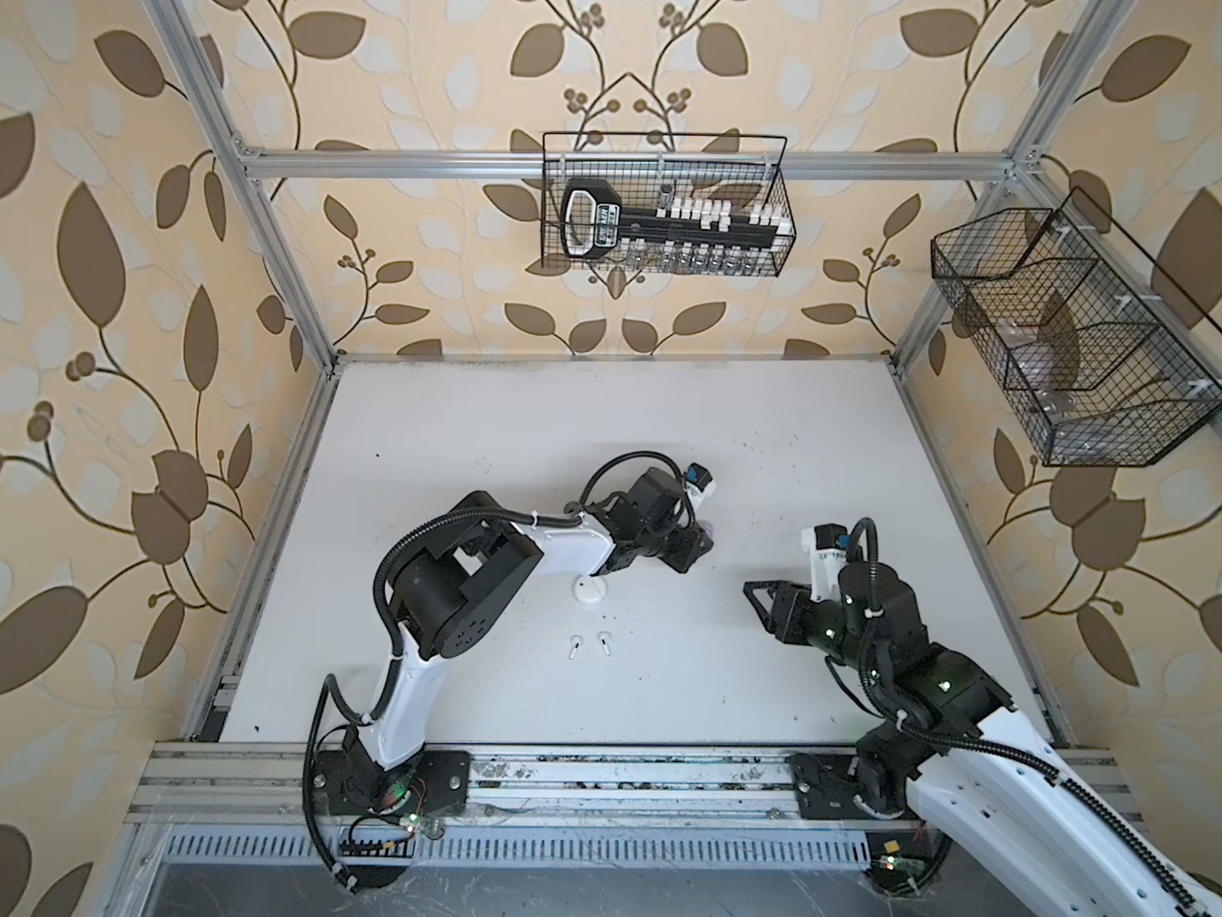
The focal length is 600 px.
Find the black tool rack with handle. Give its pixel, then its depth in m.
(595, 221), 0.847 m
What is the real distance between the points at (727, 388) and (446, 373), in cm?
56.5
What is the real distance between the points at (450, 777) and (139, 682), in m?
0.409
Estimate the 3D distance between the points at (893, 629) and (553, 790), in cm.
46.4
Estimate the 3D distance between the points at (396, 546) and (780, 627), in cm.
45.2
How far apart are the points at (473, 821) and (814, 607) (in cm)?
48.1
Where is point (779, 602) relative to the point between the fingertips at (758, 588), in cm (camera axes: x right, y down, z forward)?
-0.2, -0.8, -8.7
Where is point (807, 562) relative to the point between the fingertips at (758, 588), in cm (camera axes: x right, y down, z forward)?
3.4, -5.3, -8.2
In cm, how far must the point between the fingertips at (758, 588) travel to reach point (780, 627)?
10.8
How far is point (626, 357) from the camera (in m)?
1.258
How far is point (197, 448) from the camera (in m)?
0.869
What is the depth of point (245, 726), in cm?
80.5
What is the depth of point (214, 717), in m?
0.832
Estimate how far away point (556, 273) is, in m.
1.120
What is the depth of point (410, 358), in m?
1.248
